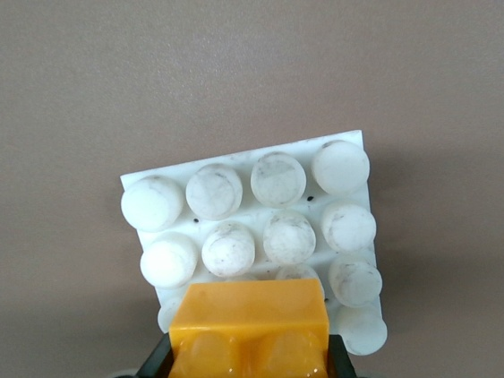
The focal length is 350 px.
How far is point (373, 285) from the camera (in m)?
0.190
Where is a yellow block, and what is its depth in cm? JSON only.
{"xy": [248, 344], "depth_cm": 13.3}
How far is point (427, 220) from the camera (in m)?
0.205
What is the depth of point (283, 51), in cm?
17.4
